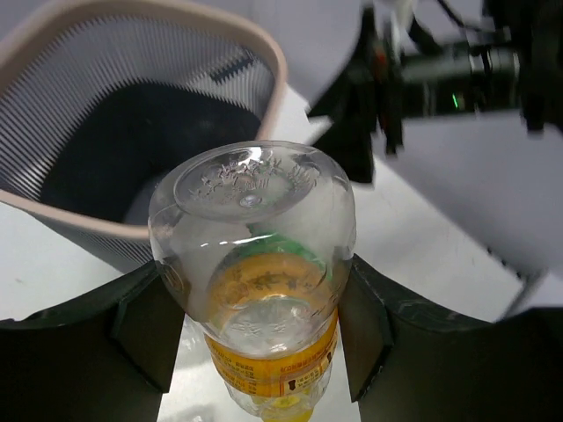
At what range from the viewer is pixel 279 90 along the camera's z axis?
1.037 feet

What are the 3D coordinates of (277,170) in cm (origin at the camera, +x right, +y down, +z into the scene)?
(0.1, -1.6, 12.4)

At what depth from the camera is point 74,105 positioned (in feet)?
1.277

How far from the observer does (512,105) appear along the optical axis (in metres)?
0.244

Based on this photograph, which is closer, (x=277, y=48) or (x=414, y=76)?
(x=414, y=76)

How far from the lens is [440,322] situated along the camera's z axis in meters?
0.068

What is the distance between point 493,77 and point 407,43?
66mm

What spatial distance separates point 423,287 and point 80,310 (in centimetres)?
55.8

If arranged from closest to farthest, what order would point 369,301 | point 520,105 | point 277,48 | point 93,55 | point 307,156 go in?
1. point 369,301
2. point 307,156
3. point 520,105
4. point 277,48
5. point 93,55

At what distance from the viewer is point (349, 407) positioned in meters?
0.466

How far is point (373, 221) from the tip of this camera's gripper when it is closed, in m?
0.480

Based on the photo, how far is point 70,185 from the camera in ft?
1.341

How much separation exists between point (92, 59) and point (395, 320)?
1.401 feet

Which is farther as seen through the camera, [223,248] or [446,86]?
[446,86]

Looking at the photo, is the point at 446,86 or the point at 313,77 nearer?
the point at 446,86

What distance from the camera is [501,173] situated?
20.88 inches

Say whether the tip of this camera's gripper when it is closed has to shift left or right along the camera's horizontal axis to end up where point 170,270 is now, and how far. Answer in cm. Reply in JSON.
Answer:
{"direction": "left", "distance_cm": 2.9}

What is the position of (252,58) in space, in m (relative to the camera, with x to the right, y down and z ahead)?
(-0.024, -0.163, 0.359)

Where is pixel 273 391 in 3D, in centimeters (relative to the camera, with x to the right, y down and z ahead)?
(-0.1, 6.3, 12.1)

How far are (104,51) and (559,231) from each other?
0.668 meters

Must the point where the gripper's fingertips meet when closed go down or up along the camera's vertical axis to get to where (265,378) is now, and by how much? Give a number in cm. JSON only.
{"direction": "down", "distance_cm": 3.9}

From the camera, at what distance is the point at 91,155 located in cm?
43.3

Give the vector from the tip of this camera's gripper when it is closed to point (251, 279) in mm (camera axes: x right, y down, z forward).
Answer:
(-2, 3, -45)

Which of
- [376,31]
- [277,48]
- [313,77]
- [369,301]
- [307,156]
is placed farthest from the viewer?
[313,77]

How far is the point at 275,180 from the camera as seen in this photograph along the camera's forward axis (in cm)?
12.0

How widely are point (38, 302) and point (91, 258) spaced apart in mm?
91

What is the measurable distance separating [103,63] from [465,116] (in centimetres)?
37.6
